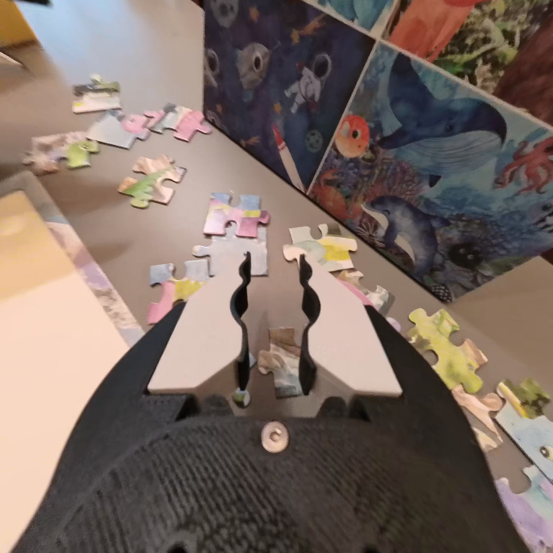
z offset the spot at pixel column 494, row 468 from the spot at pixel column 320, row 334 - 0.068 m.
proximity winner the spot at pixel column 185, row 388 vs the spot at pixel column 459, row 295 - The spot at pixel column 185, row 388.
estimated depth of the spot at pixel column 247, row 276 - 0.124 m.
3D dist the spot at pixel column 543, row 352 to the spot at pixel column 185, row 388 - 0.259 m.
